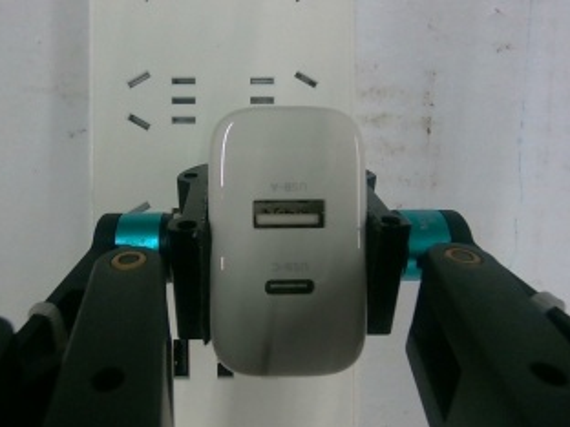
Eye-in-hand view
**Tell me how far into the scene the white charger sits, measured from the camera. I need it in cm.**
8.8

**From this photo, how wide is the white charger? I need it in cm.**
3.3

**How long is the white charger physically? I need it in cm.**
6.0

